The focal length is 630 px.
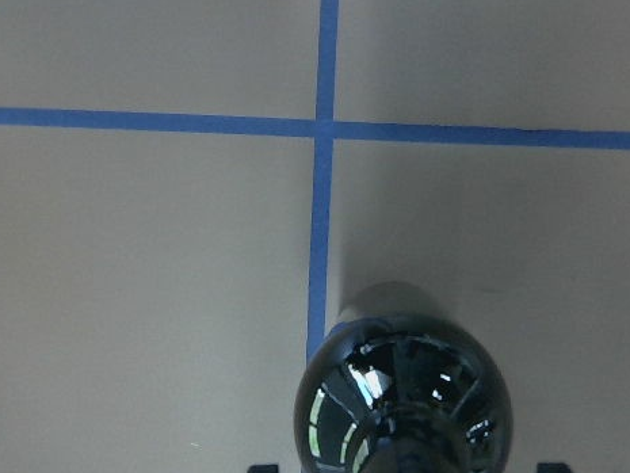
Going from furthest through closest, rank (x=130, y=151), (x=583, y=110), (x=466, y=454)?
(x=130, y=151)
(x=583, y=110)
(x=466, y=454)

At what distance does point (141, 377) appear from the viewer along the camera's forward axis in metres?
0.365

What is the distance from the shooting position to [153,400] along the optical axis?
364 millimetres

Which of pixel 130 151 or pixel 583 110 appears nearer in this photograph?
pixel 583 110

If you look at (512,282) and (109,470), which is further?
(109,470)

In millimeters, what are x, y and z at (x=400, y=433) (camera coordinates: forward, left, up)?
(164, -23, -52)

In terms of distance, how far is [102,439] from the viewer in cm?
36.8

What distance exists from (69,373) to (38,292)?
0.164 feet

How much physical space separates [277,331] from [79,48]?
7.58 inches

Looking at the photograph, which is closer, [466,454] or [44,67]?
[466,454]

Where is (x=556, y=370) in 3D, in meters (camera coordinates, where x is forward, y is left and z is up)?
(0.341, -0.136, -0.075)

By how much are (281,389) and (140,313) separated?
9.1 centimetres

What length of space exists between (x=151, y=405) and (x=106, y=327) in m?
0.052

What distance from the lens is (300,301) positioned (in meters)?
0.355

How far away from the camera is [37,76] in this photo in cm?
36.6

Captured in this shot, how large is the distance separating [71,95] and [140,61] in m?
0.044

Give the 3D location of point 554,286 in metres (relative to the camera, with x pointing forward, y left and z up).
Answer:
(0.341, -0.134, -0.028)

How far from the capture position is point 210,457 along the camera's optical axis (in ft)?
1.186

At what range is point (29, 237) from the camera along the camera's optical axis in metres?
0.369

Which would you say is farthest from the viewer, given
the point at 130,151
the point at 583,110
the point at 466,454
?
the point at 130,151

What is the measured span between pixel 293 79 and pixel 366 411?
0.221 m

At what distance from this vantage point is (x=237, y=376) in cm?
35.9

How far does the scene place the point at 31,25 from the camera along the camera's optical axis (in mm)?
366
